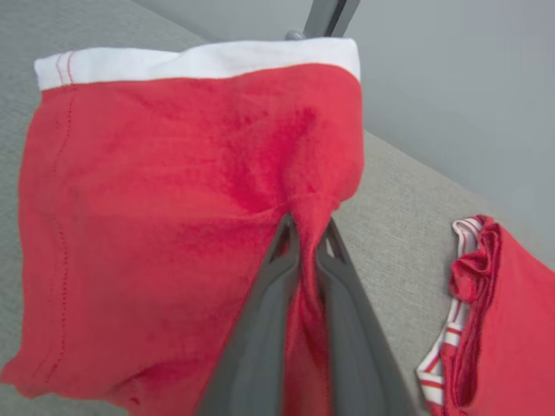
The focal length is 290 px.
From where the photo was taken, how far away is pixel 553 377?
6.97 inches

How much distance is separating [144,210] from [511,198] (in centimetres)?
68.0

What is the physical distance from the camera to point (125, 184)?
0.119 metres

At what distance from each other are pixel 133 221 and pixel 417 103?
19.71 inches

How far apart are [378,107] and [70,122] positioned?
1.642 ft

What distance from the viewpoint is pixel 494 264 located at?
194 millimetres

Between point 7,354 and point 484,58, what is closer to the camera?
point 7,354

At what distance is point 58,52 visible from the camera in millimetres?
209

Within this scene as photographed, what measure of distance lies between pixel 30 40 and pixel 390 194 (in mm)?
293

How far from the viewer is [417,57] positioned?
41.2cm

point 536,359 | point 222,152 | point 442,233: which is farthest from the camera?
point 442,233

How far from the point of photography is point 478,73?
38.5 centimetres

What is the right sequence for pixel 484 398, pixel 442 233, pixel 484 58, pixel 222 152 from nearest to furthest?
pixel 222 152 → pixel 484 398 → pixel 442 233 → pixel 484 58

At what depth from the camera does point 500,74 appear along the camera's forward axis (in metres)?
0.372

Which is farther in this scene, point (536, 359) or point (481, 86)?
point (481, 86)

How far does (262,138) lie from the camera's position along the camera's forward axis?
0.386 ft

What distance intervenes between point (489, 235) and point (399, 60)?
1.101 feet

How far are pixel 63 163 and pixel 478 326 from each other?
0.250 metres

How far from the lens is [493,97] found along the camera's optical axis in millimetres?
401

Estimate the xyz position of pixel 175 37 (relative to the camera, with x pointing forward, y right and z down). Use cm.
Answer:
(25.4, -8.9, -15.0)

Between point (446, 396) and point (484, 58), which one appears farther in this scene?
point (484, 58)

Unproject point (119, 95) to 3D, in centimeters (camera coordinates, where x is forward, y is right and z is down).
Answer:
(13.1, -7.0, -5.0)

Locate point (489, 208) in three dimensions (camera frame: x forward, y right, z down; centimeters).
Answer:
(28.3, 23.0, 0.0)
